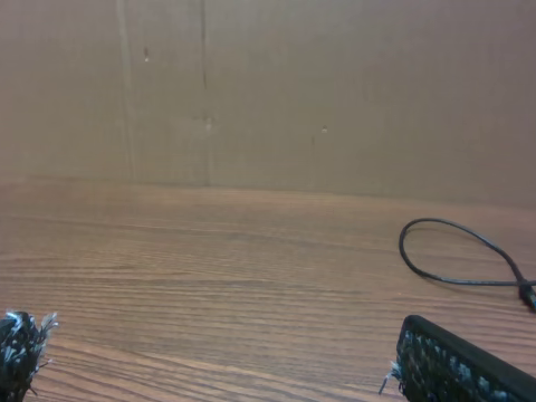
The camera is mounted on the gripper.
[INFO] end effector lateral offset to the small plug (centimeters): right by 30
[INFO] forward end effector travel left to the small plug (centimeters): 22
